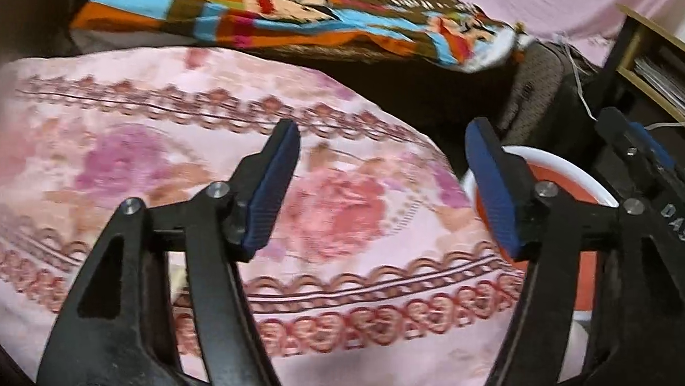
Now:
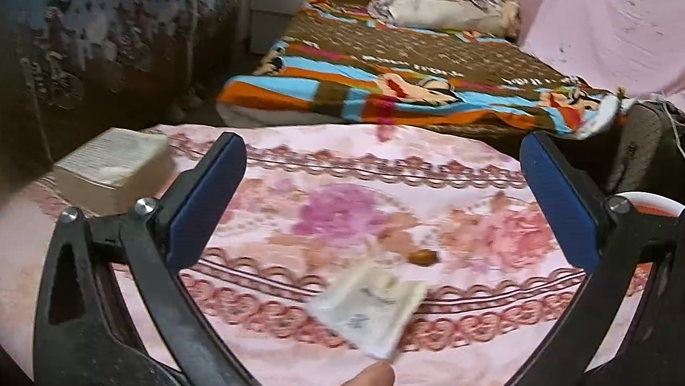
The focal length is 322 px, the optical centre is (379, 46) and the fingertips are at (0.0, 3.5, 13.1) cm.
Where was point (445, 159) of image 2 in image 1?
[260, 94]
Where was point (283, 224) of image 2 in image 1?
[68, 174]
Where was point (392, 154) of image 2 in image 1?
[195, 86]
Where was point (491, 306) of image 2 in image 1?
[279, 311]
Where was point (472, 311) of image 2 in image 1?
[253, 313]
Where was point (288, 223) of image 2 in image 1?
[72, 174]
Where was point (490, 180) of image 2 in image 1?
[312, 126]
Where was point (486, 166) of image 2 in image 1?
[314, 106]
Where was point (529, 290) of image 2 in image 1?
[334, 295]
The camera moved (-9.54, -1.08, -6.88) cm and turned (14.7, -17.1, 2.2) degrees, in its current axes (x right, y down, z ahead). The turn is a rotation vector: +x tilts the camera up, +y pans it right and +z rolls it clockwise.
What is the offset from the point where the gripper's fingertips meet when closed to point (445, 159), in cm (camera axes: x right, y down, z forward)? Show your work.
Match in image 1: (260, 94)
Lens distortion: too large to triangulate
Depth by eye ≈ 34.2 cm
Right of the camera ≈ 7.5 cm
Down from the camera ≈ 12.8 cm
From the fingertips = (right, down, depth) − fingertips = (7.5, 12.8, 34.2) − (0.0, 3.5, 13.1) = (7.5, 9.3, 21.1) cm
Between the fingers? no
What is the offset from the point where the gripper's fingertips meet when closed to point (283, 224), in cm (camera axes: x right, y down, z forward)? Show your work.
Match in image 1: (68, 174)
Lens distortion: too large to triangulate
Depth by eye ≈ 23.1 cm
Right of the camera ≈ -8.1 cm
Down from the camera ≈ 14.9 cm
From the fingertips = (right, down, depth) − fingertips = (-8.1, 14.9, 23.1) − (0.0, 3.5, 13.1) = (-8.1, 11.4, 10.0) cm
Between the fingers? no
